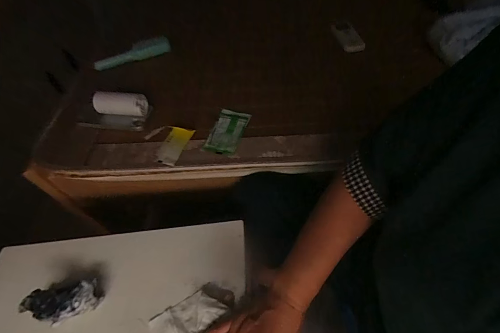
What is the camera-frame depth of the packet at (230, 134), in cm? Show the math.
Edges: (236, 111), (216, 153)
True size parallel to the image plane: about 9.5 cm
Size in pixels = sqrt((236 - 216)^2 + (153 - 111)^2) = 47 px
Focal length: about 290 px
Depth = focal length * true size / size in pixels = 290 * 9.5 / 47 = 58.6 cm
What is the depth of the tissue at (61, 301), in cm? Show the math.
Edges: (19, 312), (103, 291)
True size parallel to the image plane: about 11.5 cm
Size in pixels = sqrt((103 - 19)^2 + (312 - 291)^2) = 87 px
Depth = focal length * true size / size in pixels = 290 * 11.5 / 87 = 38.3 cm
